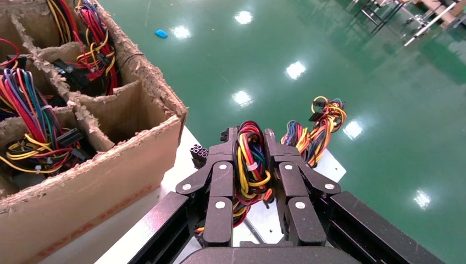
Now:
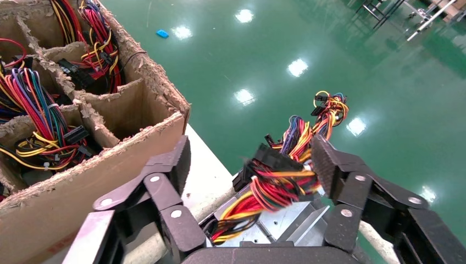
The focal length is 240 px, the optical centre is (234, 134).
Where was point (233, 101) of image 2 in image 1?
[231, 103]
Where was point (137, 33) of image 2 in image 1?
[135, 33]
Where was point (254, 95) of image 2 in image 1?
[251, 97]
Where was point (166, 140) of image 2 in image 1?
[162, 144]
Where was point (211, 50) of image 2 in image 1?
[209, 51]
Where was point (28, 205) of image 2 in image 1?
[17, 211]
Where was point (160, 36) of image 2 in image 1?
[159, 35]
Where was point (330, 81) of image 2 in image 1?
[328, 84]
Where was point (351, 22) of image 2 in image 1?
[349, 26]
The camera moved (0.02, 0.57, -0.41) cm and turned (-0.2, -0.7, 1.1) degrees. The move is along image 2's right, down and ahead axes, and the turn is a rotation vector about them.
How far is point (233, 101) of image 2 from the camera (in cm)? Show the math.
In image 1: (231, 103)
Lens distortion: small
Without the rotation = (231, 103) rotated by (0.2, 0.7, -1.1) degrees = (233, 102)
Parallax in y = 102 − 101 = 1 px, too small to triangulate
Depth ≈ 165.4 cm
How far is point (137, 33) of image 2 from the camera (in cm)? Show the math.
In image 1: (135, 33)
Lens distortion: small
Without the rotation = (135, 33) rotated by (0.2, 0.7, -1.1) degrees = (136, 34)
Parallax in x = 136 − 137 = -1 px, too small to triangulate
Depth ≈ 164.7 cm
